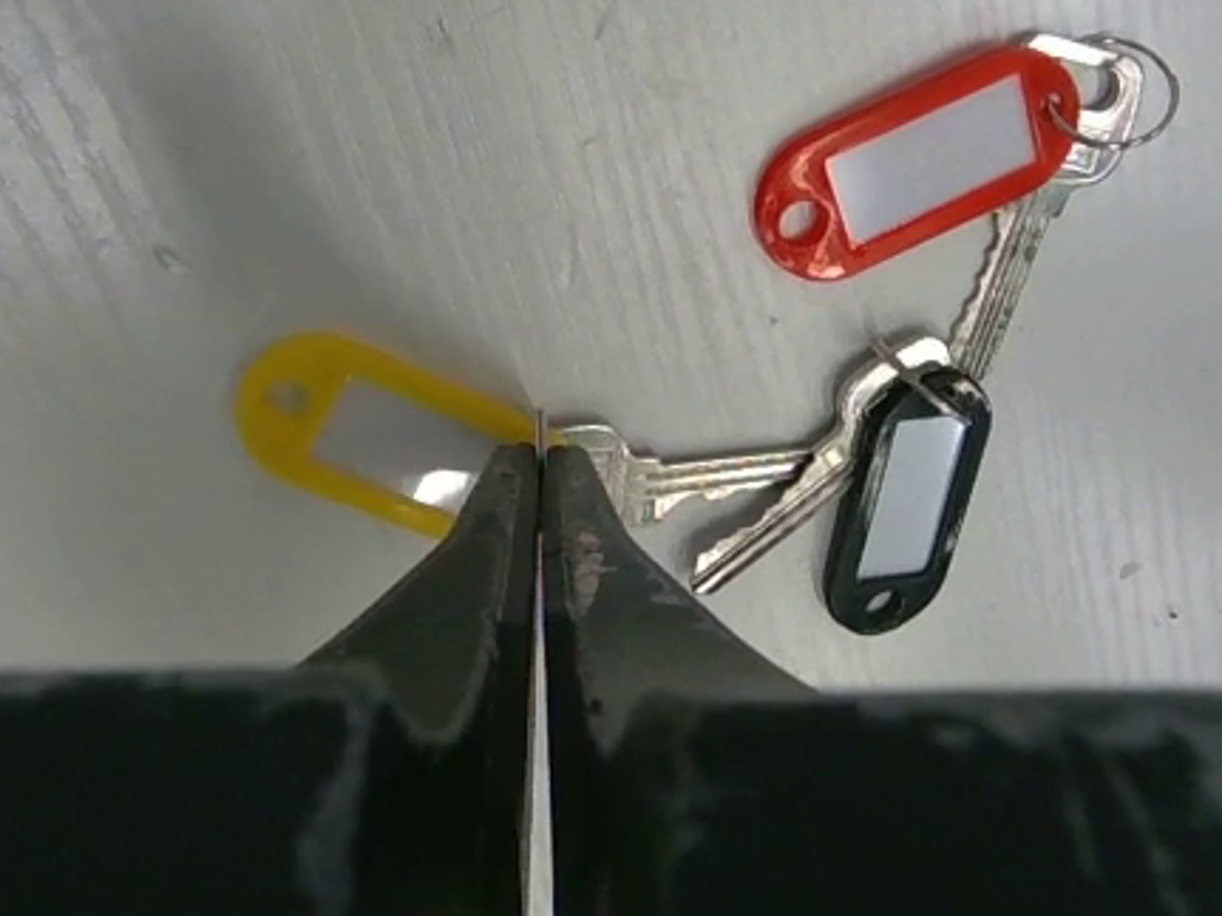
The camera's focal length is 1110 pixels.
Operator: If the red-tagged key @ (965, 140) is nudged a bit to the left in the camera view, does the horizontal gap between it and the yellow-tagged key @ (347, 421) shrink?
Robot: yes
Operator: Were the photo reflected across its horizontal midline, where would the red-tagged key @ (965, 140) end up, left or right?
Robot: right
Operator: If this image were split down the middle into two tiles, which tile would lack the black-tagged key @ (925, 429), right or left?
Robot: left
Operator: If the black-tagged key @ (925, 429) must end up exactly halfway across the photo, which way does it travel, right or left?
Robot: left
